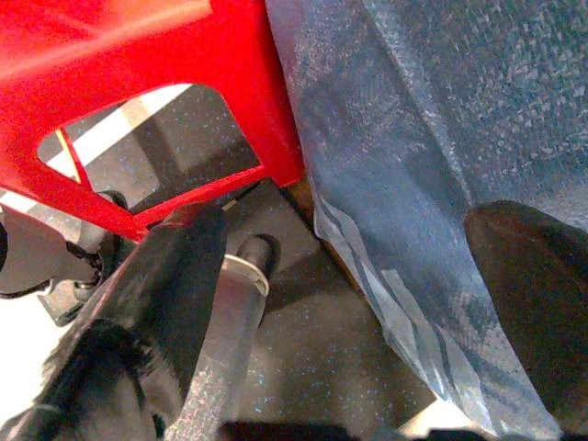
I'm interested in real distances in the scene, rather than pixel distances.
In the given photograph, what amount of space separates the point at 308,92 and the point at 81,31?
0.474 feet

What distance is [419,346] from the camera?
0.31 meters

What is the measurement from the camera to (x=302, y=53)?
21.8 cm

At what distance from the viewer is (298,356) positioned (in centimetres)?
62.1

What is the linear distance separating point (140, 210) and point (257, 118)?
36.7 centimetres

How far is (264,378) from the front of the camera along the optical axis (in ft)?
2.04

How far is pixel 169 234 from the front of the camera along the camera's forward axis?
7.3cm

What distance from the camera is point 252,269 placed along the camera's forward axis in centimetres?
30.3

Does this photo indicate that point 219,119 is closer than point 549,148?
No

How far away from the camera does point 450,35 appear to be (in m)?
0.12

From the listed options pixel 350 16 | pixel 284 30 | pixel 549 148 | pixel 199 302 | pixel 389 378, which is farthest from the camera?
pixel 389 378

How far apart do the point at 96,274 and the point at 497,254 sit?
0.63 m

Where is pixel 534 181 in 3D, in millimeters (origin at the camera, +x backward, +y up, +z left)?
(-115, 11, -74)

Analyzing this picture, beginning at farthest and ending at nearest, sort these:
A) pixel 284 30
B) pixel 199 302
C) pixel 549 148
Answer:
pixel 284 30 → pixel 549 148 → pixel 199 302

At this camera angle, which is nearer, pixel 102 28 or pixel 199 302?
pixel 199 302

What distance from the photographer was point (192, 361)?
0.238 ft

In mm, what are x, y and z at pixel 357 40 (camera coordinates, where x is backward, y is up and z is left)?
(-162, 76, -28)

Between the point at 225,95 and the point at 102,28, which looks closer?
the point at 102,28

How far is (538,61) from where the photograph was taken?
0.10 m

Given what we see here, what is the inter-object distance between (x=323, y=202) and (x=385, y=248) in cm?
7.6

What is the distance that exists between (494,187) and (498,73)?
0.04 metres

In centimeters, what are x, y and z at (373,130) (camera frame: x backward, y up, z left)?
(-18.9, 4.3, -4.0)

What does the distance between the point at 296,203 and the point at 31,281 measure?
39.0cm
